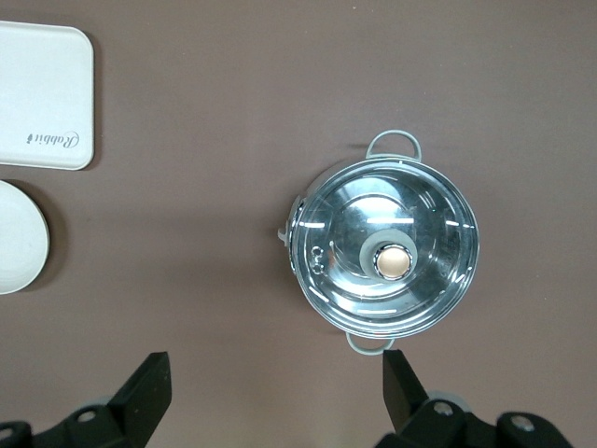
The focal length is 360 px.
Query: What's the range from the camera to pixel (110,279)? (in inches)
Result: It's 24.6 in away.
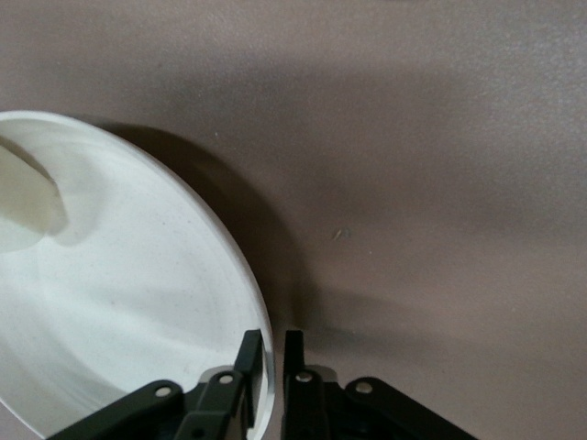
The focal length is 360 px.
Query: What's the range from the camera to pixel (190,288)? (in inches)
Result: It's 6.7 in away.
